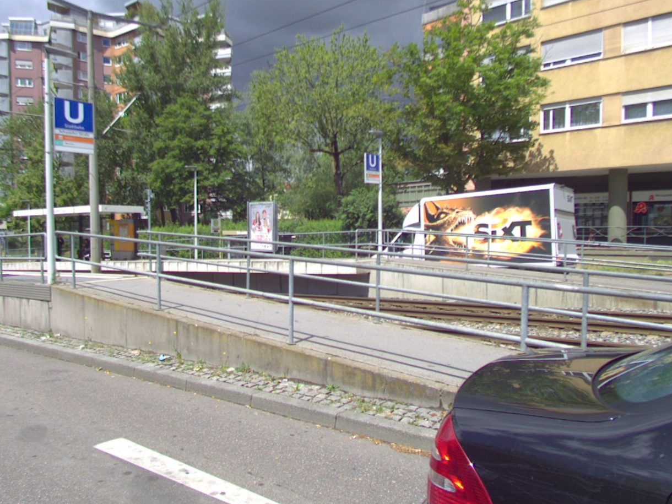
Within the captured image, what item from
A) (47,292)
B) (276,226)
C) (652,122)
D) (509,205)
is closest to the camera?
(47,292)

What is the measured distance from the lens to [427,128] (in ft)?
77.5

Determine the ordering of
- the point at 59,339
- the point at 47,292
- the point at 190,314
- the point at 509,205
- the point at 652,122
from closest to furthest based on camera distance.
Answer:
the point at 190,314 < the point at 59,339 < the point at 47,292 < the point at 509,205 < the point at 652,122

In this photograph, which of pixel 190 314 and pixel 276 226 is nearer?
pixel 190 314

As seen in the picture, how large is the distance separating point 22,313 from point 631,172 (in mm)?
26467

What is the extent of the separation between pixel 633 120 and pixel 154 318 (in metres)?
22.9

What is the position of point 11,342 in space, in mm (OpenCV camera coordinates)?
(-5267, 1426, 8467)

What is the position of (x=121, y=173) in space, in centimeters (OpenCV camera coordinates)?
(-2003, -712, 4953)

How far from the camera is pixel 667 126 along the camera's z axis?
22874 mm

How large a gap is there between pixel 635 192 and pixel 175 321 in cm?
2601

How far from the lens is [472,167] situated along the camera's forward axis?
2394 centimetres

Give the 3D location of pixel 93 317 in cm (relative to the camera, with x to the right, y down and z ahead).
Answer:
(-366, 97, 798)

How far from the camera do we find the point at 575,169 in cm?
2506

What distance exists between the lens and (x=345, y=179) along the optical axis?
43.1 m

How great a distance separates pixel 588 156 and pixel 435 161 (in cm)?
670

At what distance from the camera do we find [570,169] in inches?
991

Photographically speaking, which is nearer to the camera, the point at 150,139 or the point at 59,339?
the point at 59,339

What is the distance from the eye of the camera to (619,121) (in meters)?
24.0

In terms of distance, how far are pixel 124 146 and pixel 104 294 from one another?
142 ft

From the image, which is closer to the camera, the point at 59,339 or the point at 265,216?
the point at 59,339

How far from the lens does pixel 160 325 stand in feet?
22.6

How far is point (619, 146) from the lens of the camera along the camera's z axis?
24001 mm

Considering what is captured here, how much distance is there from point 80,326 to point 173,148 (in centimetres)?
4570
